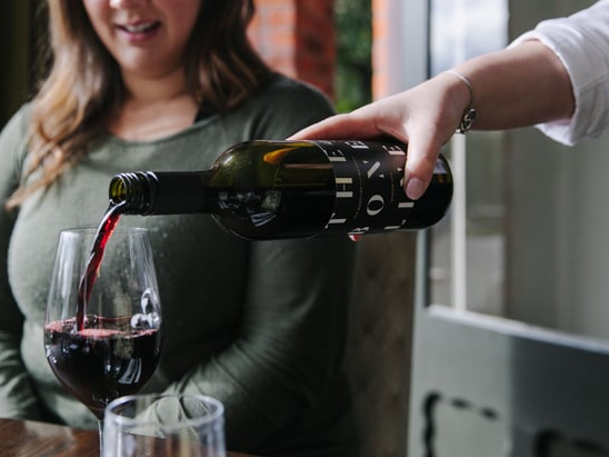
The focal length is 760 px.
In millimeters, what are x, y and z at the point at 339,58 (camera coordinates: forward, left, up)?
(6205, -283, 1378)

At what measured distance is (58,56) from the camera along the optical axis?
1.35 m

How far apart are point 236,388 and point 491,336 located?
0.79 m

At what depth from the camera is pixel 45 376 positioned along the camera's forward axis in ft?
3.53

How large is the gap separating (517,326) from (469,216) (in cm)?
30

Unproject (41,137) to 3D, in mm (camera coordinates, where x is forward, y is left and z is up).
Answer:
(1255, 434, 150)

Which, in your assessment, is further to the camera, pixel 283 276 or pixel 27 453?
pixel 283 276

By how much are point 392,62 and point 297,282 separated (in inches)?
42.9

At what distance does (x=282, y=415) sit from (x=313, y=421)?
0.30 ft

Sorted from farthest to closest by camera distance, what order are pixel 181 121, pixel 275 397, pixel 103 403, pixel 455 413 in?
pixel 455 413
pixel 181 121
pixel 275 397
pixel 103 403

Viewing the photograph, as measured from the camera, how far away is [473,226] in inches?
70.1

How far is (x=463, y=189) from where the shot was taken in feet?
5.91

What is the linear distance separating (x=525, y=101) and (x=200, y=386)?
0.53 metres

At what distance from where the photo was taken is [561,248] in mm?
1553

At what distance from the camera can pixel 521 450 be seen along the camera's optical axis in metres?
1.57

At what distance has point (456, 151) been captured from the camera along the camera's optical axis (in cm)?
181

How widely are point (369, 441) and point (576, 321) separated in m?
0.59

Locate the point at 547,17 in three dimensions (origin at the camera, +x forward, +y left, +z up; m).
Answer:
(1.53, -0.48, 0.42)

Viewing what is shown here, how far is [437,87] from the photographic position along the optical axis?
0.74m

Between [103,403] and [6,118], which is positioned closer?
[103,403]

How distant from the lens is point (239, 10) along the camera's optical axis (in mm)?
1235

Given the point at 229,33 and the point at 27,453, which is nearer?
the point at 27,453

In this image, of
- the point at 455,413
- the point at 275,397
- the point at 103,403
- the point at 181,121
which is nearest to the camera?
the point at 103,403
